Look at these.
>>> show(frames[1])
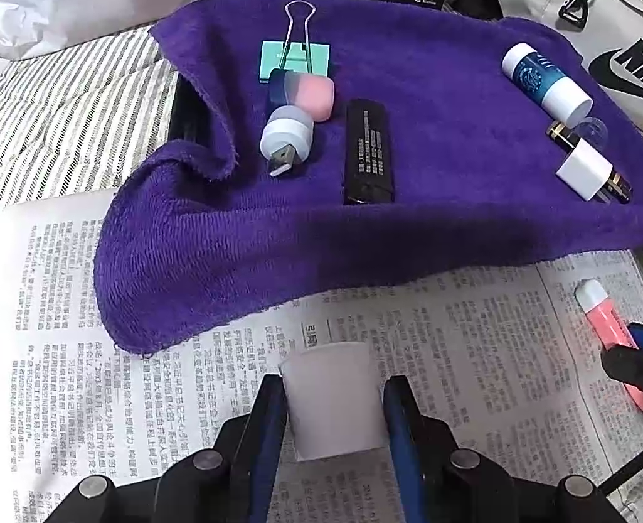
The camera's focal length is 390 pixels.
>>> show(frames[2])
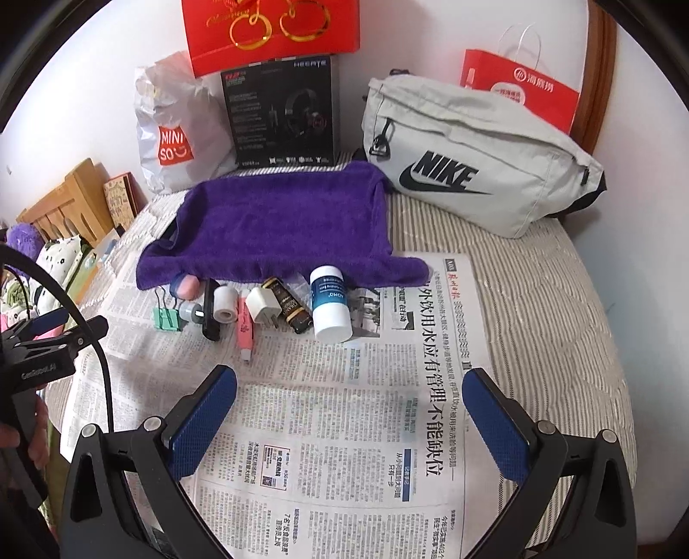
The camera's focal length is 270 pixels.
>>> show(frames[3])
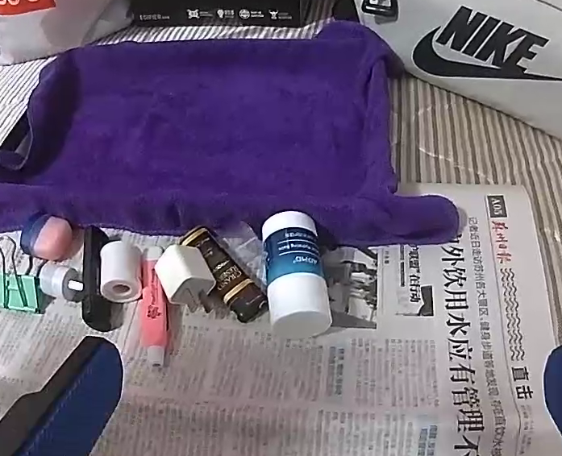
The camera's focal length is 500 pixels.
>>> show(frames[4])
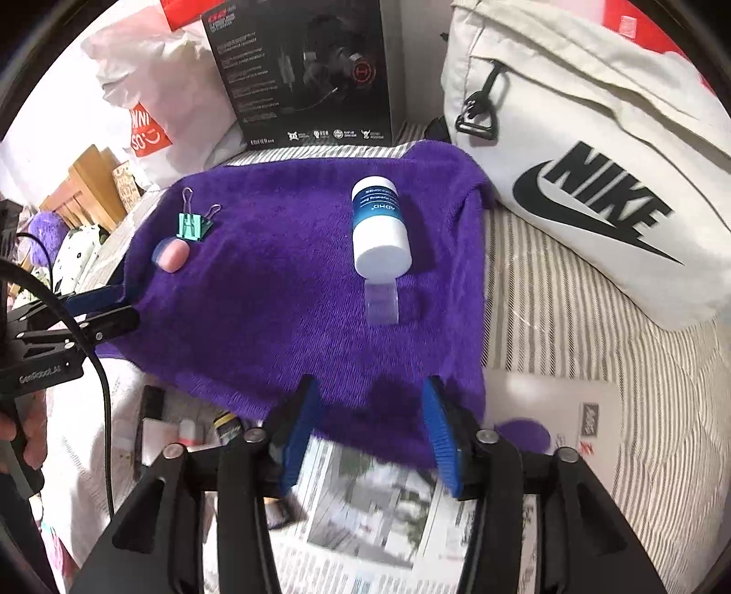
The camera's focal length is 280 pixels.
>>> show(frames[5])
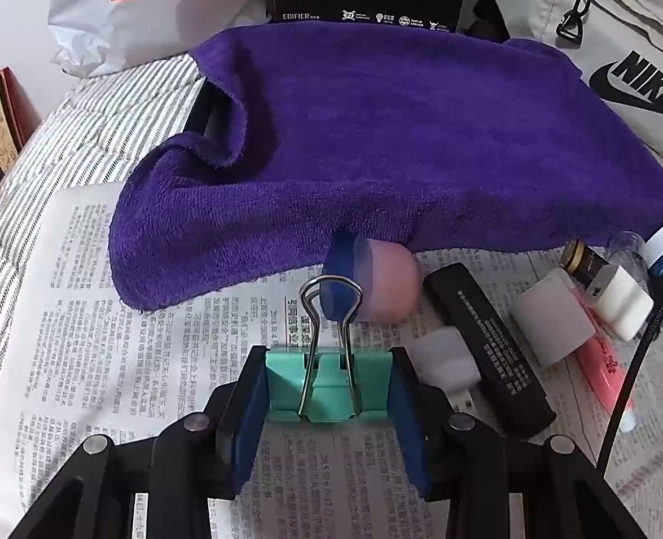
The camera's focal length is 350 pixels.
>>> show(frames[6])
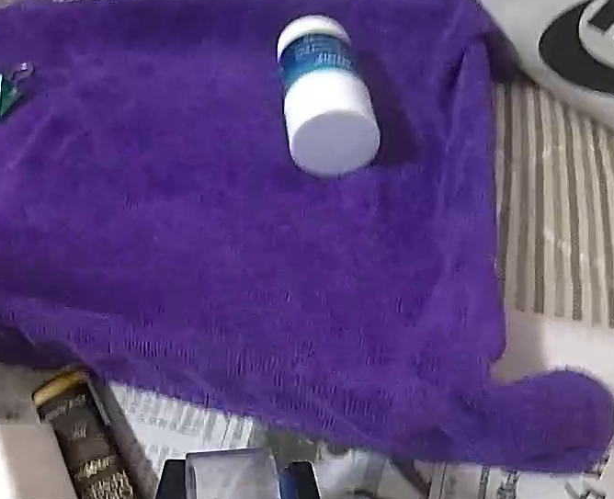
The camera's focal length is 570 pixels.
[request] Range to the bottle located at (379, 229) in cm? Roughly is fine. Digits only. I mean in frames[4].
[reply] 17
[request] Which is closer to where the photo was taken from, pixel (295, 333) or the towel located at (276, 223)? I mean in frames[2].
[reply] pixel (295, 333)
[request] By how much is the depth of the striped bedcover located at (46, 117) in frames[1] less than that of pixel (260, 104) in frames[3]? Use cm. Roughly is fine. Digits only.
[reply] 25
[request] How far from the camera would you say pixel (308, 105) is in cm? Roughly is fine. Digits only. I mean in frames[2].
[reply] 39
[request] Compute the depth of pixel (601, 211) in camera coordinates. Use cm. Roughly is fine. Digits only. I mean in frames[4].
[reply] 14
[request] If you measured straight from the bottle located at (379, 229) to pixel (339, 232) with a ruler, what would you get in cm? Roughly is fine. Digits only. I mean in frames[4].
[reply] 6
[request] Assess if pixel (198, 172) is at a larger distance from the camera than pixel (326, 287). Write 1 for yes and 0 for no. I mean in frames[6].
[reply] 1
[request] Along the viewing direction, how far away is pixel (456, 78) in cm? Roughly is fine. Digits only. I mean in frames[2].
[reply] 38
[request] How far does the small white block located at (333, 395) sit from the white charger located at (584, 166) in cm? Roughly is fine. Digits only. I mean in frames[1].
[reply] 21
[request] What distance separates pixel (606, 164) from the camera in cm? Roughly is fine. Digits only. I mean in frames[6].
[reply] 25
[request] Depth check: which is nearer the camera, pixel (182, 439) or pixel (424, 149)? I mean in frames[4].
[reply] pixel (182, 439)
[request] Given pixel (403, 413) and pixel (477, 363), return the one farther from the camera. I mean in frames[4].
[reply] pixel (403, 413)
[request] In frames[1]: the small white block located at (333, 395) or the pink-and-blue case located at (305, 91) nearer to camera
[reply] small white block
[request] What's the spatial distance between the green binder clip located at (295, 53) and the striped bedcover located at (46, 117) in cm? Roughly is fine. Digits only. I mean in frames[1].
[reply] 17
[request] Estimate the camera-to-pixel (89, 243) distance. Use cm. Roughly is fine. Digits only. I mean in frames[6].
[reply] 22
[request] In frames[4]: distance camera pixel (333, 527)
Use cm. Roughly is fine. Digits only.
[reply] 12
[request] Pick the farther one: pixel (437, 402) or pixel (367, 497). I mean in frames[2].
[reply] pixel (437, 402)
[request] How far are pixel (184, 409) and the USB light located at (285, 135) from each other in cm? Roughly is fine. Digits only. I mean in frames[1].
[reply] 12
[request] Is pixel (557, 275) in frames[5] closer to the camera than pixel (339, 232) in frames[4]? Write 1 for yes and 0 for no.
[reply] 1
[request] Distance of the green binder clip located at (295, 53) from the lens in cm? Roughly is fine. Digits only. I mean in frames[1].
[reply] 21
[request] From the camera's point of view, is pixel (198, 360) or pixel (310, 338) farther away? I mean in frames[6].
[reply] pixel (310, 338)
